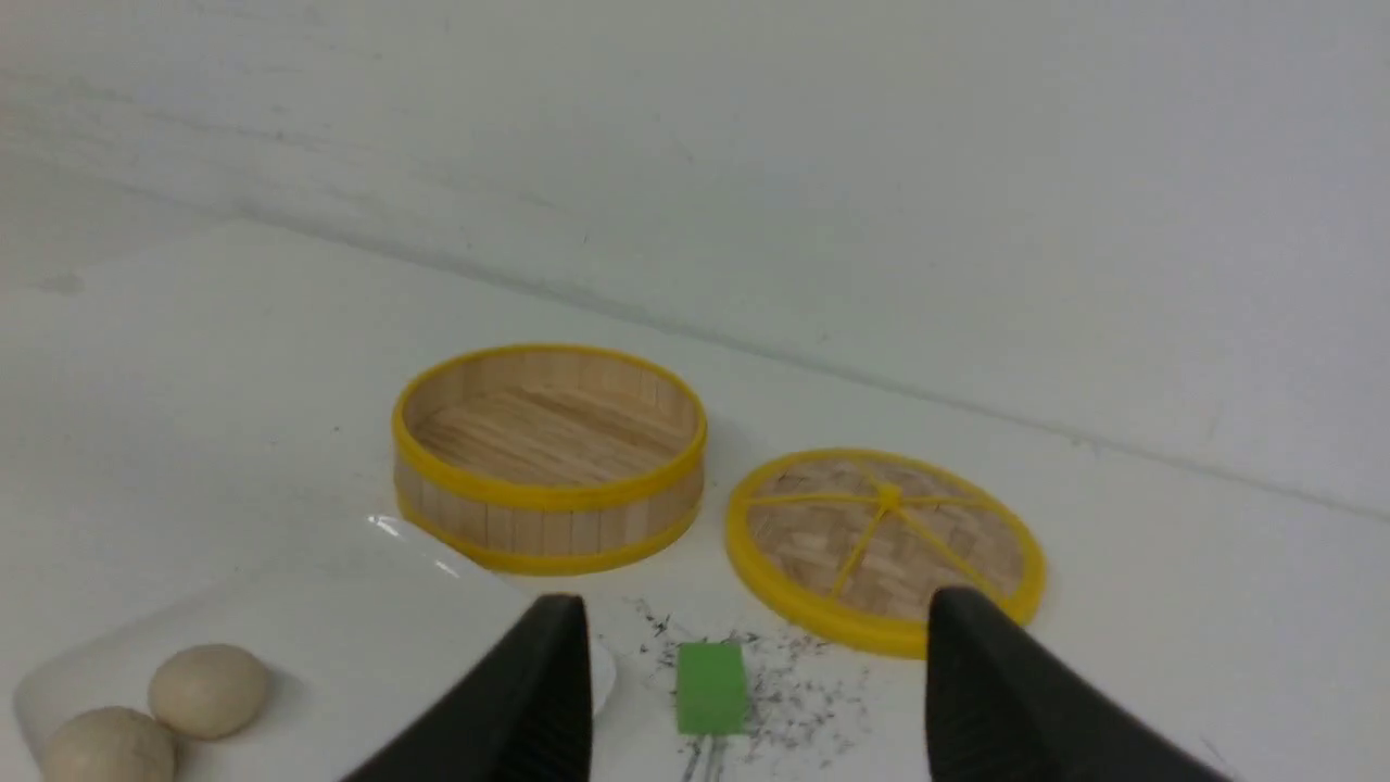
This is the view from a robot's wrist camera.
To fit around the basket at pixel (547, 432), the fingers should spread 21 cm.
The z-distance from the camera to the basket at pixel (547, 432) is 73 cm.
